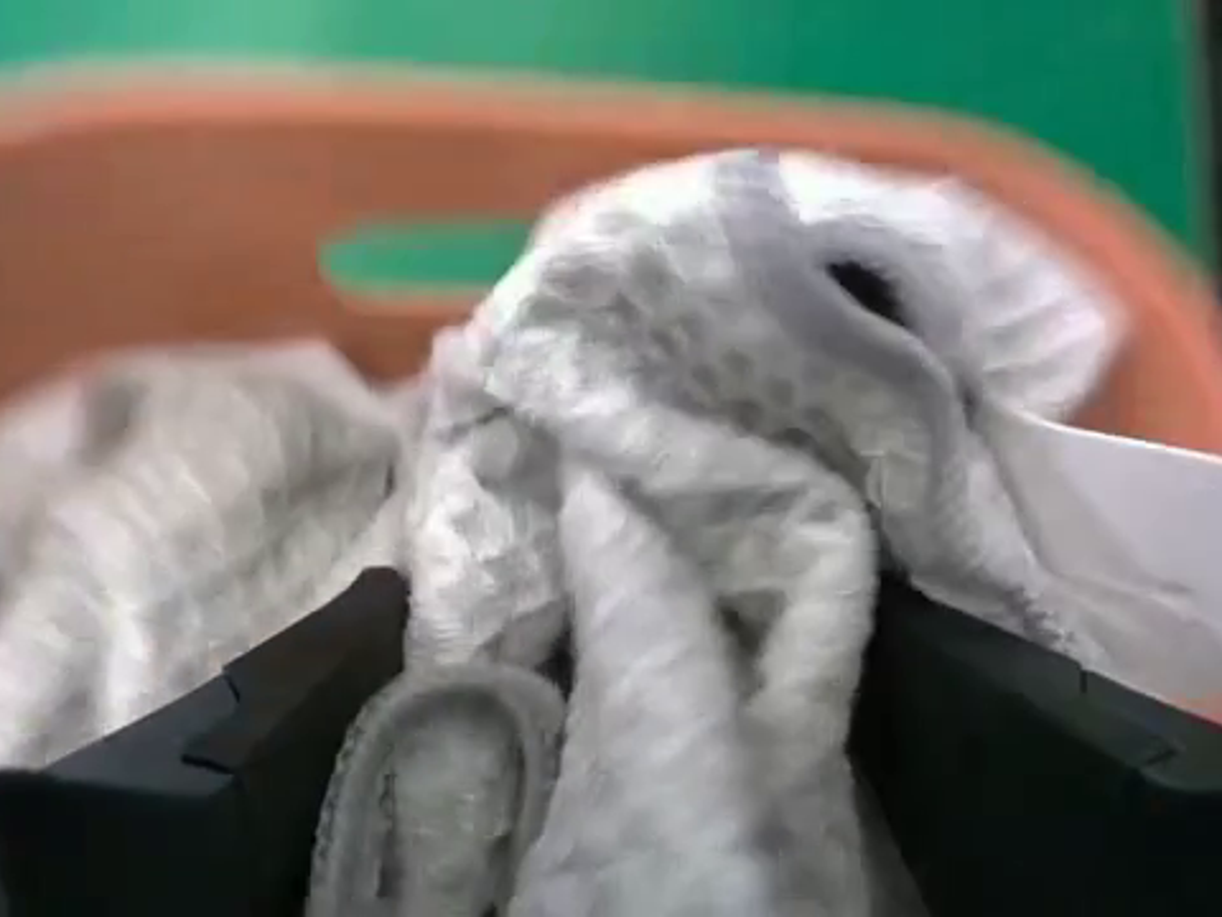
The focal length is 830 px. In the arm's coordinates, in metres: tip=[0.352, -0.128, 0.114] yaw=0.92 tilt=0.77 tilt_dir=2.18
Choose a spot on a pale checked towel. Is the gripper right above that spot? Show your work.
Pale checked towel: pixel (663, 485)
Spot straight below the gripper: (618, 610)
Gap right in the image ≈ -0.005 m, ignoring height (the point only appears right of the landing spot because of the viewpoint)
Gap up in the image ≈ 0.007 m
Image right, in the arm's axes = (cos(yaw), sin(yaw)) = (cos(0.92), sin(0.92)) = (0.606, 0.796)
Image up, in the arm's axes = (-sin(yaw), cos(yaw)) = (-0.796, 0.606)
Move = gap right × image right + gap up × image up = -0.005 × (0.606, 0.796) + 0.007 × (-0.796, 0.606) = (-0.009, 0.000) m
Target = tip + move = (0.352, -0.128) + (-0.009, 0.000) = (0.343, -0.128) m
Length of the move = √((-0.009)² + 0.000²) = 0.009 m
Lined up (within 0.02 m)? 0.009 < 0.02, so yes
